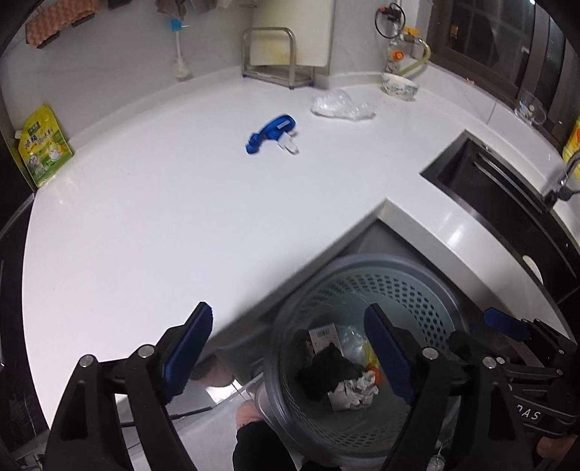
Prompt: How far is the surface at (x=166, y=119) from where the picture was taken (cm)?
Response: 39.3

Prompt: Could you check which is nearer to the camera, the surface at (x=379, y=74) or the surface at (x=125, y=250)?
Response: surface at (x=125, y=250)

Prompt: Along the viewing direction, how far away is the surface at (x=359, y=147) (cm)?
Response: 32.3

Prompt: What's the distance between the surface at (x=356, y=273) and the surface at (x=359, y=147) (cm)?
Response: 18.8

